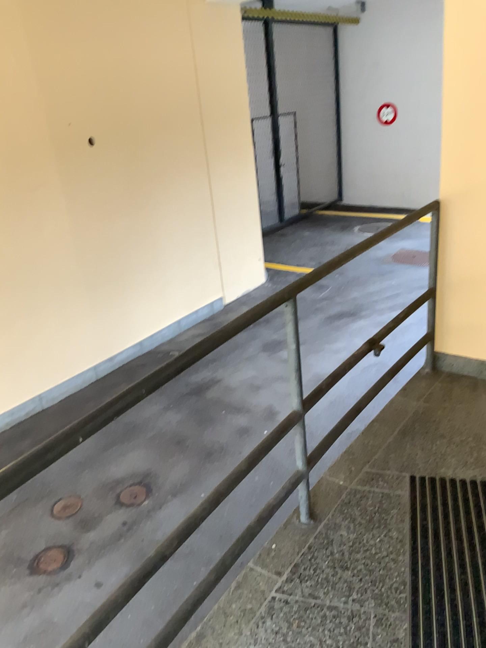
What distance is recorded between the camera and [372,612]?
1.65m

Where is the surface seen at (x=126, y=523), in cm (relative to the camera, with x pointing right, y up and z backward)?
(-74, -132, -344)

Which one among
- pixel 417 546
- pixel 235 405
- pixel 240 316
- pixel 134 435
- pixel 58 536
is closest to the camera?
pixel 240 316

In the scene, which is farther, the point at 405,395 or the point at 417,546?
the point at 405,395

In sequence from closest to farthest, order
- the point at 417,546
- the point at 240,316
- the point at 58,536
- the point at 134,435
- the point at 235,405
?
the point at 240,316 < the point at 417,546 < the point at 58,536 < the point at 134,435 < the point at 235,405

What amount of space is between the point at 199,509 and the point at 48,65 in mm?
4168

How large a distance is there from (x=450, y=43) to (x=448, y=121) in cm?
35

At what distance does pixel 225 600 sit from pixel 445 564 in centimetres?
73

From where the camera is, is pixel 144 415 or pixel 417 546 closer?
pixel 417 546

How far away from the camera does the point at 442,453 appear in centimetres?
230

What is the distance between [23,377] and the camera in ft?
15.3

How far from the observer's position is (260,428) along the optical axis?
13.8 feet

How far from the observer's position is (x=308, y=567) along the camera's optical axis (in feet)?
5.96

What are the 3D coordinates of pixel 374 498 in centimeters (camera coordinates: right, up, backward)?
(51, -70, -208)

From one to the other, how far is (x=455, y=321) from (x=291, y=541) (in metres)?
1.55

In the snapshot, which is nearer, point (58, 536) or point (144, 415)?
point (58, 536)

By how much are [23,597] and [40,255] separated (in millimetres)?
2716

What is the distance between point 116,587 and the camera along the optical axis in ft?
5.42

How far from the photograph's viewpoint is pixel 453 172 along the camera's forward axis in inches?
103

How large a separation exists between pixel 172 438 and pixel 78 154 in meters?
2.60

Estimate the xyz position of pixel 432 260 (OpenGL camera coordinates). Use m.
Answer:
(1.01, 0.30, -2.86)

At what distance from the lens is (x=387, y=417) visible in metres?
2.60

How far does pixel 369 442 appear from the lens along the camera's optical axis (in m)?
2.42
